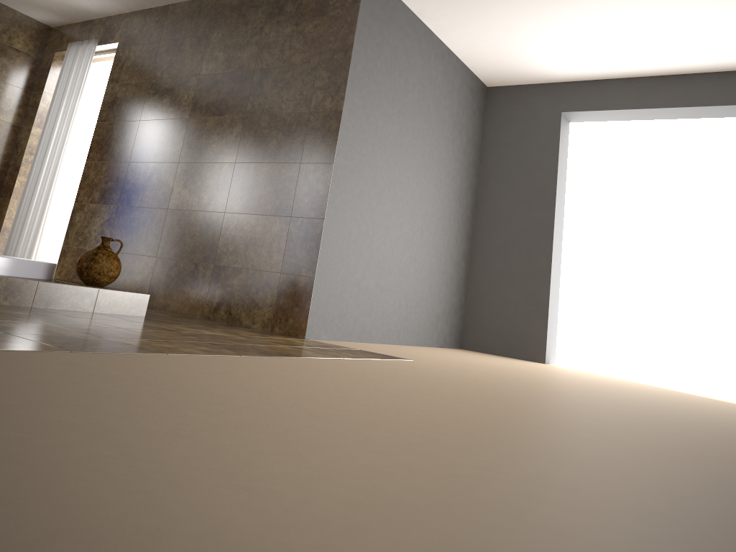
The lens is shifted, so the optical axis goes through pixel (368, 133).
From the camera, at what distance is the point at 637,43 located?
15.9 ft

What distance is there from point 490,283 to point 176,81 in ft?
10.6

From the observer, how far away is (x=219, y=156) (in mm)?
4503

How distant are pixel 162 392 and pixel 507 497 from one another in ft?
2.43

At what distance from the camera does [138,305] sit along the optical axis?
3.41m

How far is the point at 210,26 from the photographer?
5.02m

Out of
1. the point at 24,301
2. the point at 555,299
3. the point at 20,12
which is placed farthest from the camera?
the point at 20,12

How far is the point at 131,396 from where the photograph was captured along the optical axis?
3.92 feet

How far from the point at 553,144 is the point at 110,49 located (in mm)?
4219

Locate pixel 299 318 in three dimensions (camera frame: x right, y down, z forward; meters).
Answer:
(-0.41, 1.11, 3.72)

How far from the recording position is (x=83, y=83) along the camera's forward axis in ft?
18.7

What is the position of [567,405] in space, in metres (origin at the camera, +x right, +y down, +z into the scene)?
(0.72, 0.98, 2.23)

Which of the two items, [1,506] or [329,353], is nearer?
[1,506]

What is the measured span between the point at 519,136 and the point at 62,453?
213 inches

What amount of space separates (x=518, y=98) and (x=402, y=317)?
248 cm

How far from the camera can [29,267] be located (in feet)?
10.3

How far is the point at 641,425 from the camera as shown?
77.6 inches

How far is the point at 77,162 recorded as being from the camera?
6143 millimetres

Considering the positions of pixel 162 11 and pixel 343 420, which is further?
pixel 162 11

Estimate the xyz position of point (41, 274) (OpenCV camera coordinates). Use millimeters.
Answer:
(-1715, 741, 3261)

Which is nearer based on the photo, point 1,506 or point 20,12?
point 1,506

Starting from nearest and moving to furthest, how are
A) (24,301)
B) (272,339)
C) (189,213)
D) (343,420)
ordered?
(343,420), (24,301), (272,339), (189,213)

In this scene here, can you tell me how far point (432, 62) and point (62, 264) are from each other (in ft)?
11.3
